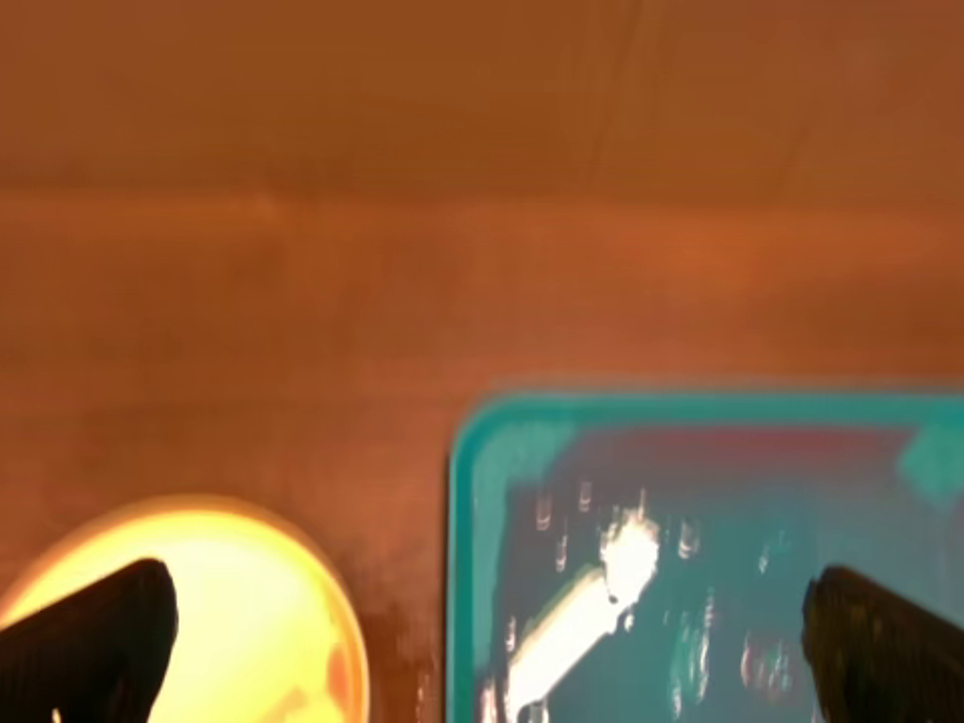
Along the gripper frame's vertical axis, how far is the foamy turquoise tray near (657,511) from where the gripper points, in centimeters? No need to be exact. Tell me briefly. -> Move 18 cm down.
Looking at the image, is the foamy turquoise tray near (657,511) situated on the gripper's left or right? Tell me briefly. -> For the foamy turquoise tray, it's right.
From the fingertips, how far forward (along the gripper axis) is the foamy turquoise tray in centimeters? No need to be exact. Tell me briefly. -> Approx. 24 cm.
